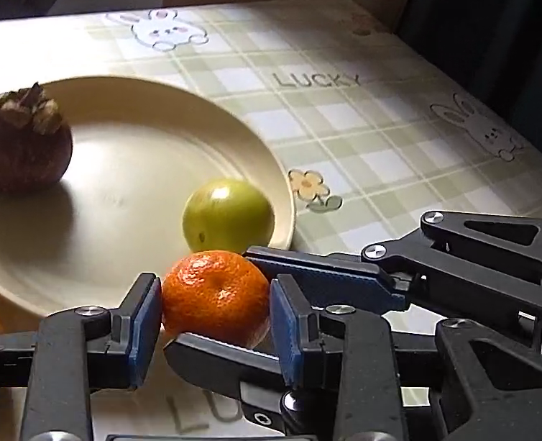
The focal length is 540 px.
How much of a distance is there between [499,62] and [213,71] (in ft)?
1.189

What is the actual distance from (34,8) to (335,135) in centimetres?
83.8

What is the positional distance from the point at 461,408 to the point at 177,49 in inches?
16.59

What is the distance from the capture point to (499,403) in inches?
2.72

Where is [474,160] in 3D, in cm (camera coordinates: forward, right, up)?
(44.9, 18.0, 4.9)

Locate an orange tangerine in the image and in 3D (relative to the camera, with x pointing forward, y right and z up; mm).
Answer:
[215, 298], at (155, -16, -23)

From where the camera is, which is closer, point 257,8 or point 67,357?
point 67,357

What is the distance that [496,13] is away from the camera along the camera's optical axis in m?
0.571

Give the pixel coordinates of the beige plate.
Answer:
(116, 250)

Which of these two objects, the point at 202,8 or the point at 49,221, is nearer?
the point at 49,221

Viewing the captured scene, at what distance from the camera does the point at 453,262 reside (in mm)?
164

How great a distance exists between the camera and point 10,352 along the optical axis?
0.093m

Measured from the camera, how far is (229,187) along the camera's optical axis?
271 mm

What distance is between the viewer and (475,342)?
9.5cm

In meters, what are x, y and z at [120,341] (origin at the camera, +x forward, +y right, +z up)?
(0.111, -0.032, -0.027)

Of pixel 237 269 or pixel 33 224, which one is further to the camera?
pixel 33 224

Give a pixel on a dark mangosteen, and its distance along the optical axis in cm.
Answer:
[17, 142], 24.8 cm

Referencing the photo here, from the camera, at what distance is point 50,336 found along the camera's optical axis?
9.5cm

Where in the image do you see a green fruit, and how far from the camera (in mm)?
[228,214], 264 mm

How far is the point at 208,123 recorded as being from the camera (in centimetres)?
34.7
